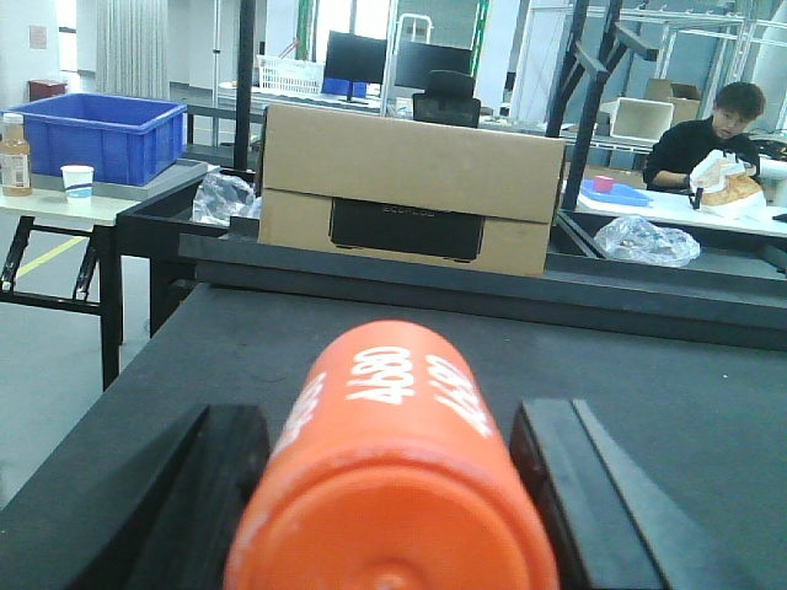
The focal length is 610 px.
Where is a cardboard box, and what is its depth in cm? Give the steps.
Position in the image: (362, 184)
Endpoints: (261, 172), (553, 208)
Apparent span = √((553 − 261)² + (208 − 172)²) = 294 px
Real span ≈ 45.2 cm
Distance from the camera = focal length × real span ÷ apparent span = 610 × 45.2 ÷ 294 = 93.8 cm
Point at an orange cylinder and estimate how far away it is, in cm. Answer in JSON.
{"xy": [391, 491], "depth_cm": 8.5}
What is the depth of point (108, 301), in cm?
139.7
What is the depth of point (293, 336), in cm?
83.5
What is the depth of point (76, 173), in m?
1.380
